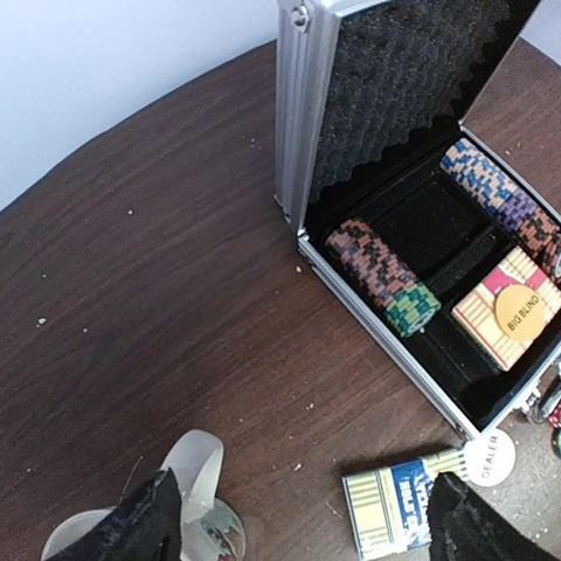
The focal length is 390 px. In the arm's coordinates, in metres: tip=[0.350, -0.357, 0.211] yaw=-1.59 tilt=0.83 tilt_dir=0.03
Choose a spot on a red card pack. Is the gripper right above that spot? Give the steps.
Red card pack: at (494, 321)
Where the gripper would land: (315, 466)
Offset right in the image ≈ 0.141 m
Offset up in the image ≈ 0.102 m
Image right, in the arm's axes = (cos(yaw), sin(yaw)) = (cos(-1.59), sin(-1.59)) = (-0.019, -1.000)
Image up, in the arm's axes = (-sin(yaw), cos(yaw)) = (1.000, -0.019)
Move = offset right × image right + offset up × image up = 0.141 × (-0.019, -1.000) + 0.102 × (1.000, -0.019) = (0.099, -0.143) m
New position = tip + move = (0.350, -0.357) + (0.099, -0.143) = (0.449, -0.500) m
Distance to move = √(0.099² + (-0.143)²) = 0.174 m
Lined up (within 0.02 m)? 0.174 ≥ 0.02, so no
